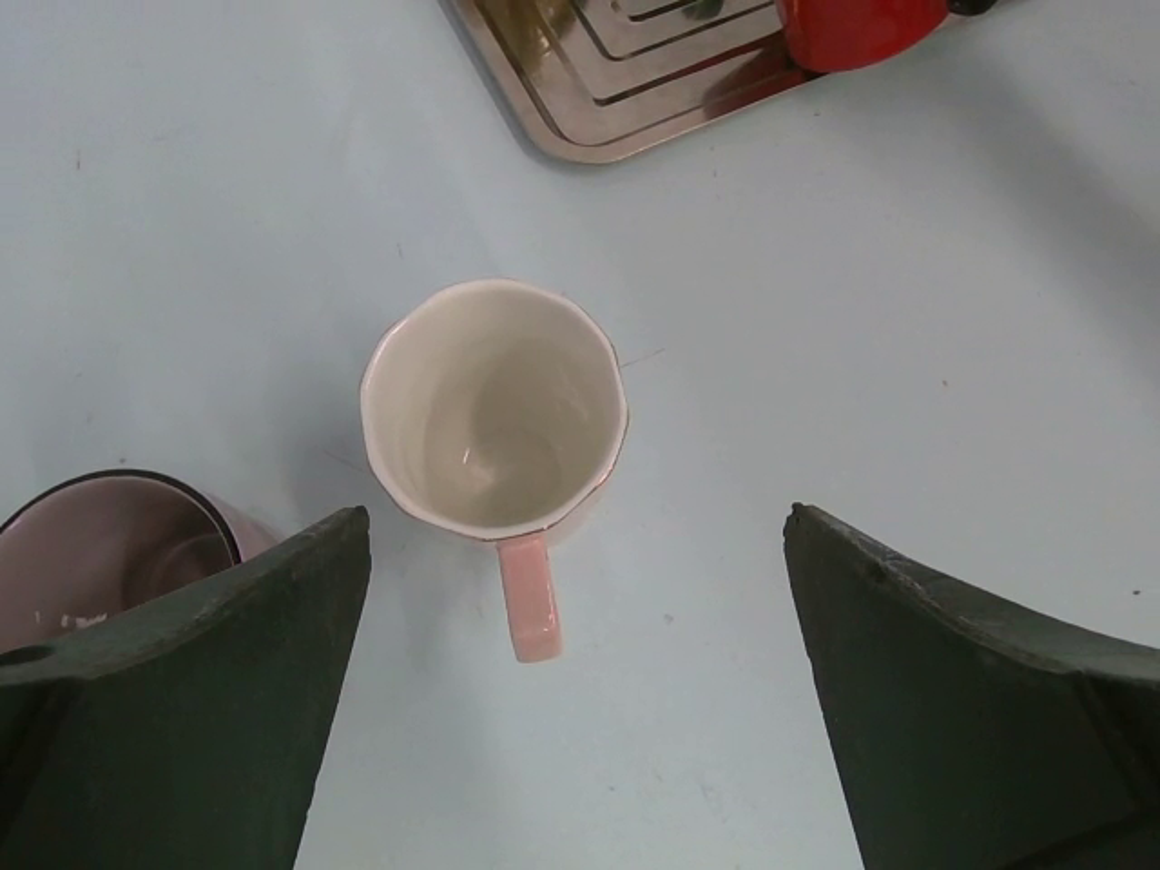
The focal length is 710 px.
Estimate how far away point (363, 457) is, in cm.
32.5
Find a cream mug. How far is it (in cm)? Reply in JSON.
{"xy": [493, 390], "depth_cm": 29.0}
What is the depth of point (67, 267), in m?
0.344
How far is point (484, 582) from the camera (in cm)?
31.2
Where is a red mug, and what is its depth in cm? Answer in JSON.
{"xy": [831, 35], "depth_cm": 35.6}
